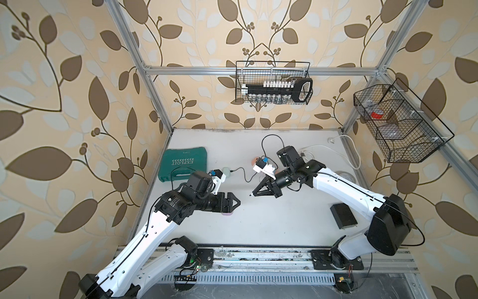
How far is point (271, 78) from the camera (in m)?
0.949
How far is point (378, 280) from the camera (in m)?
0.707
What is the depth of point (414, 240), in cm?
75.5
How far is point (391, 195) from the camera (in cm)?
45.4
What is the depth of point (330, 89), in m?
1.030
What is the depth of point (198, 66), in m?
0.929
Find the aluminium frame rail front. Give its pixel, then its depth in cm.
(172, 268), 59.5 cm
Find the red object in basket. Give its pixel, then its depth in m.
(377, 114), 0.811 m
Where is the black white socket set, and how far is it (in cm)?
(298, 89), 84.5 cm
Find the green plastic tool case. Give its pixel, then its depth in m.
(174, 165), 0.995 m
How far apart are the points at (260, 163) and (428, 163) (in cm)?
64.6
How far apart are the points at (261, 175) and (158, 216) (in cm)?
62.7
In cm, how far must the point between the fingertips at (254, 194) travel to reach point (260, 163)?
13.1
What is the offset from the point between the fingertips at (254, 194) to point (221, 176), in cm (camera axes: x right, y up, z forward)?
-12.3, 7.3, -3.1
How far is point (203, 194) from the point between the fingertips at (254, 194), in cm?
22.0
